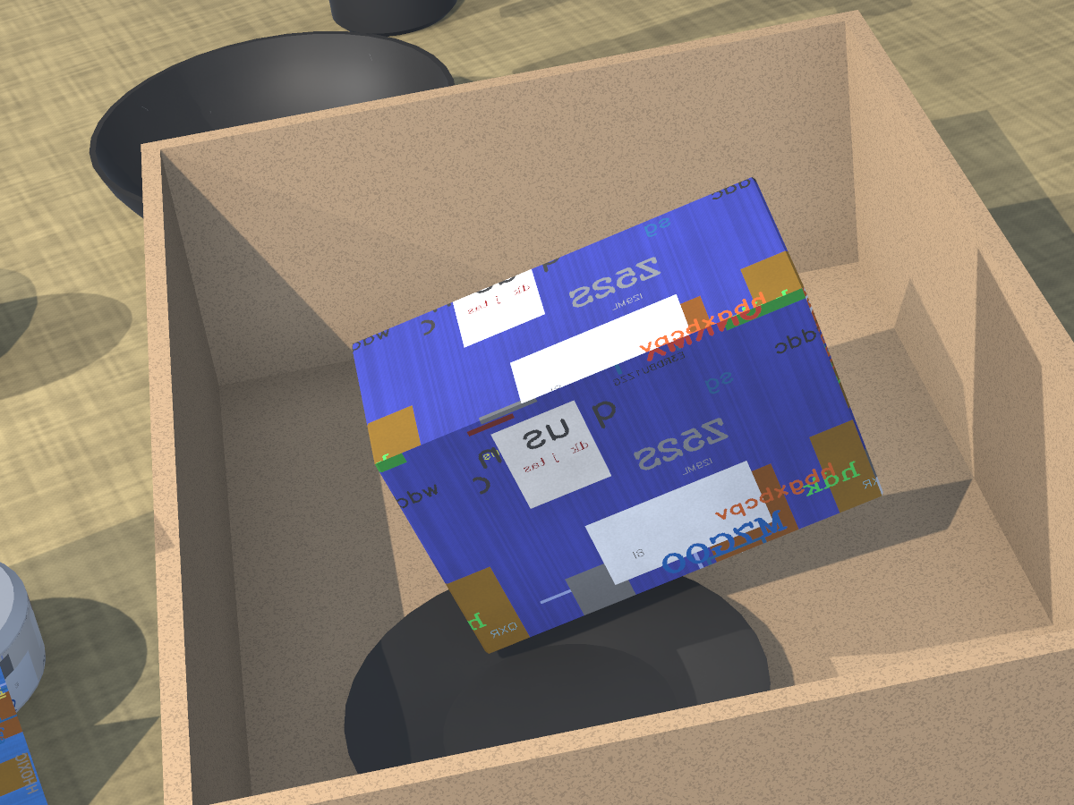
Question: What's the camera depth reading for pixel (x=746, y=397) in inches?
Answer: 30.4

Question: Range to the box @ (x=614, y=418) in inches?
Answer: 30.2

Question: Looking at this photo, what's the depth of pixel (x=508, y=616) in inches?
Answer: 32.2

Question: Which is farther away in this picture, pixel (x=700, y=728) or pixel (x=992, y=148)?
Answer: pixel (x=992, y=148)

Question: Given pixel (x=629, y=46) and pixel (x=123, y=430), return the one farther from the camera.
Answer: pixel (x=629, y=46)

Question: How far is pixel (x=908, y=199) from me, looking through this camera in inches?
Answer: 35.9

